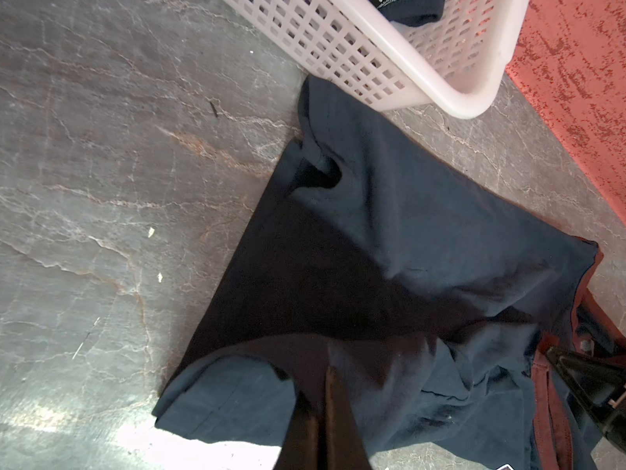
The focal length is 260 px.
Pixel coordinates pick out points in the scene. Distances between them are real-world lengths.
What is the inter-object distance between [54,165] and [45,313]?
3.26 inches

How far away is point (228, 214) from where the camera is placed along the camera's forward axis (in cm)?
20.2

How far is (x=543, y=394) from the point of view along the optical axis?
306 millimetres

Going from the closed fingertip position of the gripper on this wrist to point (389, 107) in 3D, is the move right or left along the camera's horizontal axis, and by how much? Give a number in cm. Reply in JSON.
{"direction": "right", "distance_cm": 5.8}

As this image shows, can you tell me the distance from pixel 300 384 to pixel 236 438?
14.1 centimetres

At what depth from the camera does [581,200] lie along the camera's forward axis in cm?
42.5

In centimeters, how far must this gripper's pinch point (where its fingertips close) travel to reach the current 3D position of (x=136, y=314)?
14.5

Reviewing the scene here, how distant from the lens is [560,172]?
0.400m

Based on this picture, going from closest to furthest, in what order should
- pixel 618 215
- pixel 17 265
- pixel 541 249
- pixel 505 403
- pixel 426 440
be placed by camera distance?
pixel 17 265, pixel 426 440, pixel 505 403, pixel 541 249, pixel 618 215

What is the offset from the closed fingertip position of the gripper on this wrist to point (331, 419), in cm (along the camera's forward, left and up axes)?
(-2.4, -0.3, 0.5)

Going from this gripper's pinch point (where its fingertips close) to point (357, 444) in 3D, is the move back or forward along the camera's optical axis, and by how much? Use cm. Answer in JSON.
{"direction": "back", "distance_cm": 3.1}

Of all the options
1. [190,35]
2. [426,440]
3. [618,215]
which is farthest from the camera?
[618,215]

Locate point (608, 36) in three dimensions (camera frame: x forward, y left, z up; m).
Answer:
(0.292, -0.342, 0.214)

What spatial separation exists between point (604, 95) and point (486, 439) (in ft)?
1.447

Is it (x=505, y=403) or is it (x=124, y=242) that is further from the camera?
(x=505, y=403)

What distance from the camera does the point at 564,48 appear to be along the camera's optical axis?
0.320 m

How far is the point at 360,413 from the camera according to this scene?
6.54 inches

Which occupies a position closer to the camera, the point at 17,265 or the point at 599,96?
the point at 17,265

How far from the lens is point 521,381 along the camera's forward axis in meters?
0.291

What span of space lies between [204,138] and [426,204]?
0.209m

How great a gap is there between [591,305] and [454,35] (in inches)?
16.37

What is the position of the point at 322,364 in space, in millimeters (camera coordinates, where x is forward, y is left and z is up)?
(98, -4, -44)

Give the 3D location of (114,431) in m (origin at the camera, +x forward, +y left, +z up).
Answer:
(0.172, 0.126, -0.117)

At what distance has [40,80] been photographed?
16.2cm

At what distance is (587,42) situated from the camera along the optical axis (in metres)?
0.305

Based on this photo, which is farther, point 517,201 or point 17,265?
point 517,201

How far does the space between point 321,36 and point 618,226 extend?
25.92 inches
